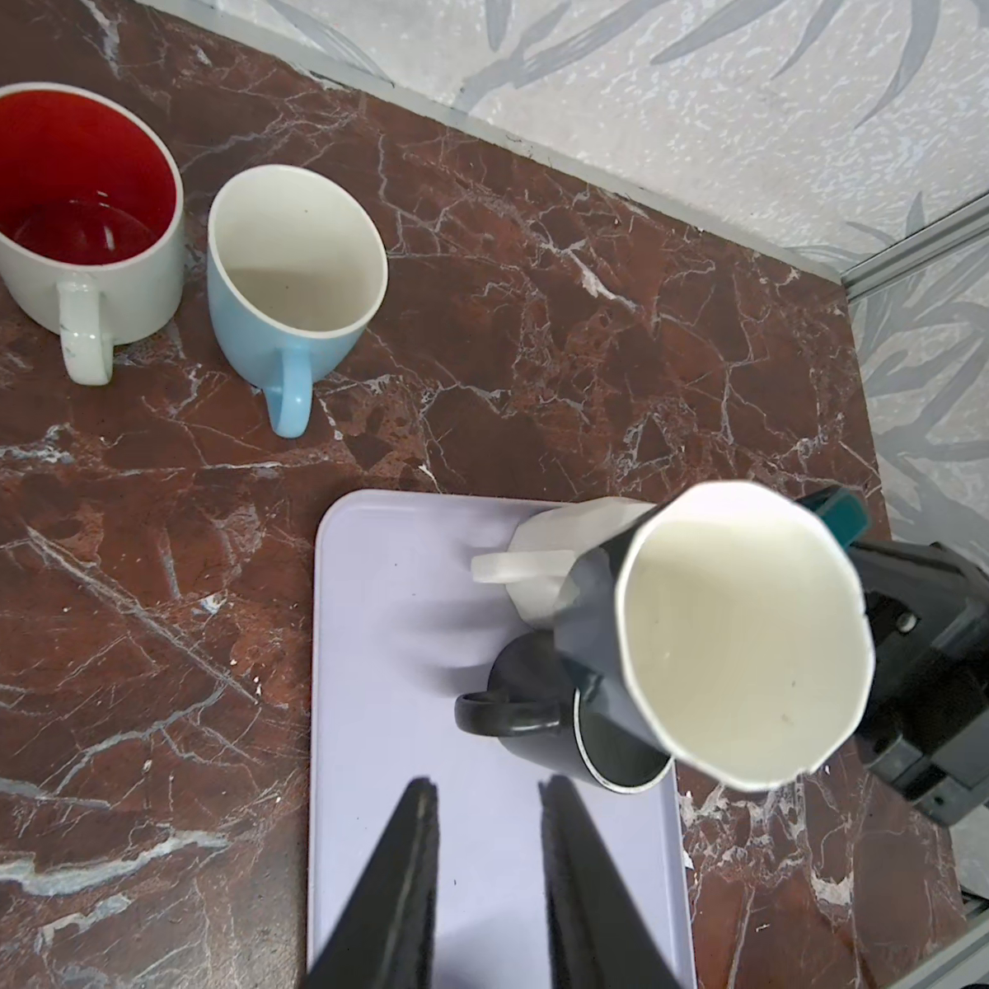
### For 'the gripper does not have the light blue mug seen at 298,273 on its ___ side' to be inaccurate in the camera view, which word goes in the blank, left or right?
Left

### The light blue mug seen at 298,273 would linger in the frame longest under a pan in which direction, left or right?
Left

